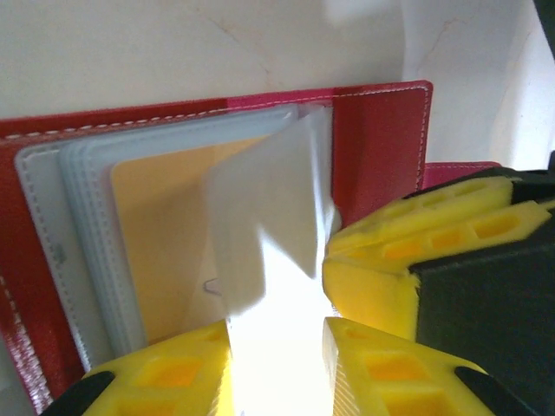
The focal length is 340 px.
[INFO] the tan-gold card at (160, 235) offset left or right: Left: 1.2 inches
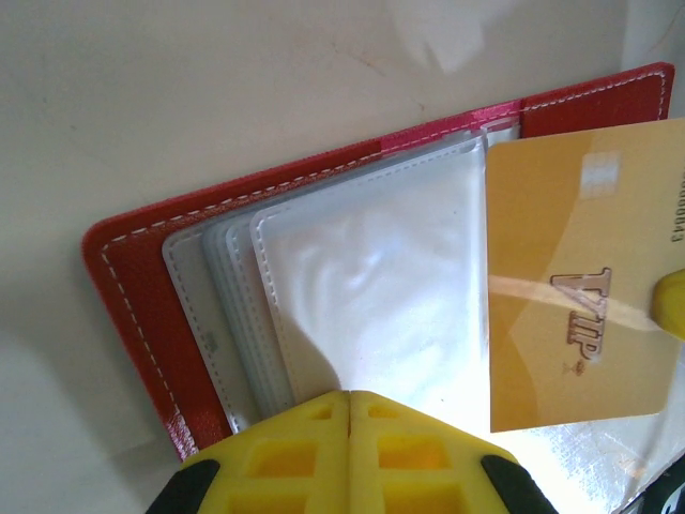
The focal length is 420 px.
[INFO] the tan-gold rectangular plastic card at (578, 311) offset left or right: Right: 2.4 inches
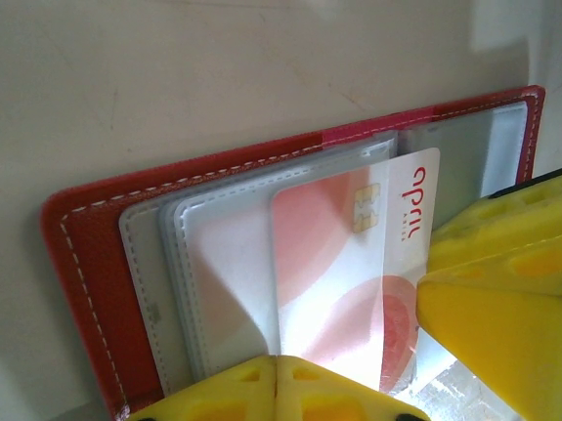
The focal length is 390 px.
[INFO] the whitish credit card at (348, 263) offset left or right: Right: 0.7 inches
